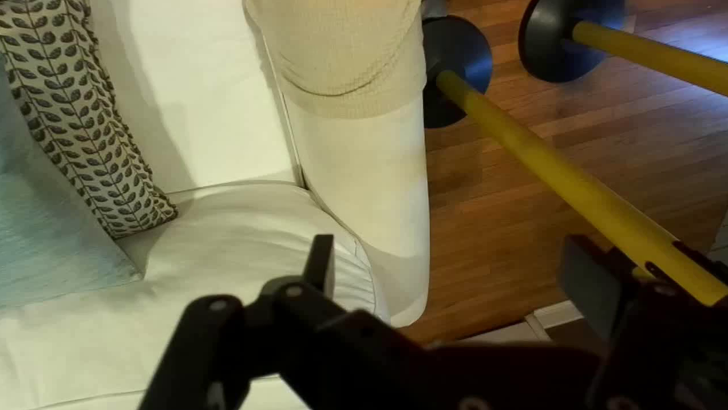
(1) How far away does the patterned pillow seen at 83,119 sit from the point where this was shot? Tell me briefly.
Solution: I'd say 0.640 m.
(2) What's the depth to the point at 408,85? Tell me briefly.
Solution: Close to 0.675 m.
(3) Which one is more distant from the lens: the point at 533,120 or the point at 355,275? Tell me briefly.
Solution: Probably the point at 533,120.
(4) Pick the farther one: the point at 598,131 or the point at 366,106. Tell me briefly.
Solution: It would be the point at 598,131.
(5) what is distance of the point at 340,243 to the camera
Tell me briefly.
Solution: It's roughly 0.774 m from the lens.
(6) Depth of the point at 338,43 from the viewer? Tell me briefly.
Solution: Depth: 0.597 m.
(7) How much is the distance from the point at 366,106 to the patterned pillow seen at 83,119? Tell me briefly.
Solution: Just about 0.429 m.
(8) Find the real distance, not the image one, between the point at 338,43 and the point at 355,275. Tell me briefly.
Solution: Roughly 0.383 m.
